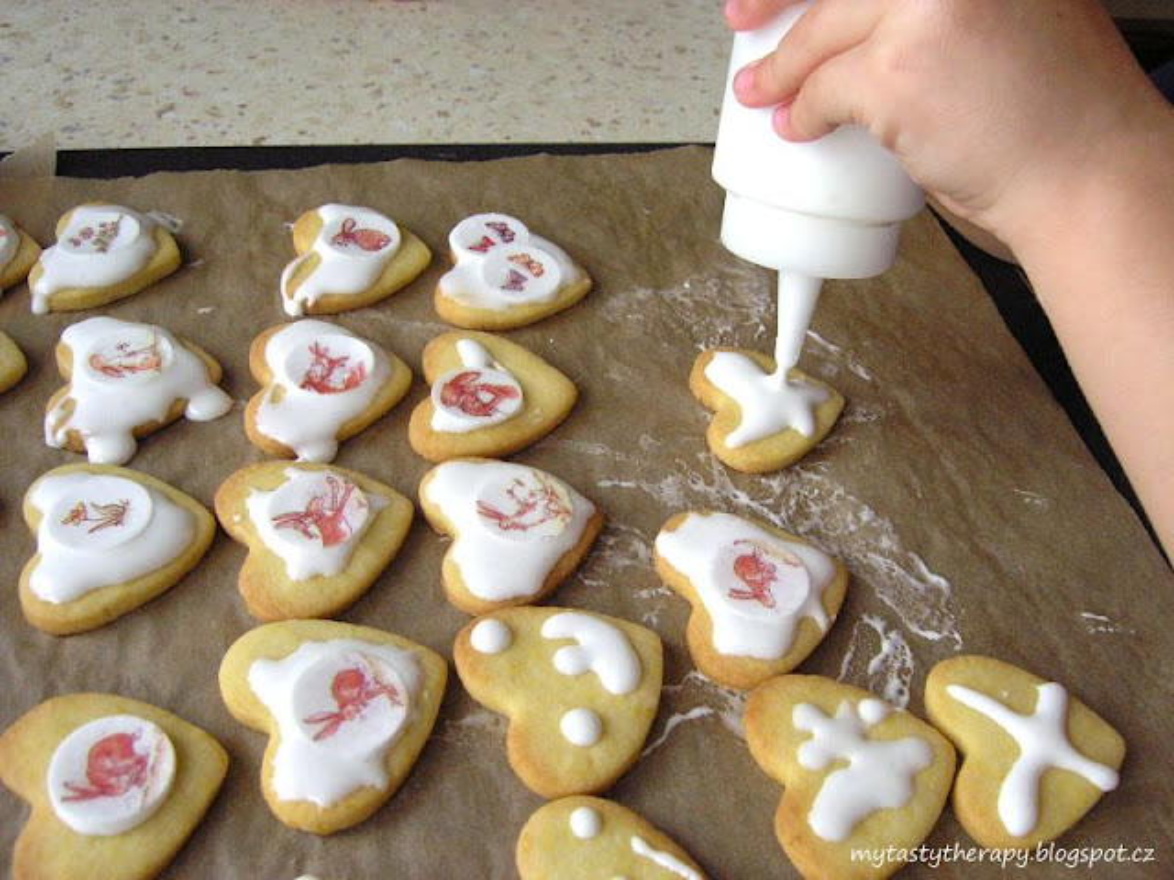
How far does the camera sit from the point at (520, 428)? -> 46.4 cm
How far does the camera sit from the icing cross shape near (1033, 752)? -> 39.8 cm
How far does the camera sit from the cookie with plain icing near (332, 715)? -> 39.3 cm
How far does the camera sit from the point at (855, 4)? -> 37.6 cm
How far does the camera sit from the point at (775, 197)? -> 41.0 cm
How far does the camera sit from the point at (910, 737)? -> 40.0 cm
